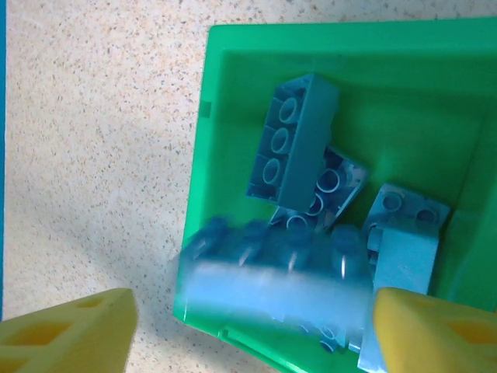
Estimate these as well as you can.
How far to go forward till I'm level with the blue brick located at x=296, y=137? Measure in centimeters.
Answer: 7.0cm
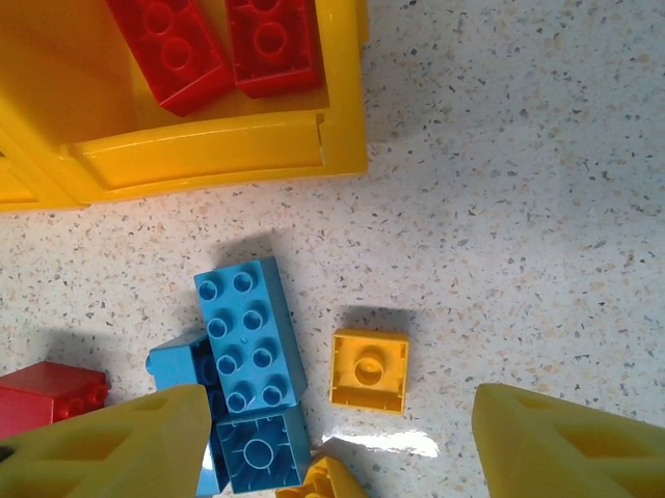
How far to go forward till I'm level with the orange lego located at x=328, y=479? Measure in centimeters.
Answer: 4.9cm
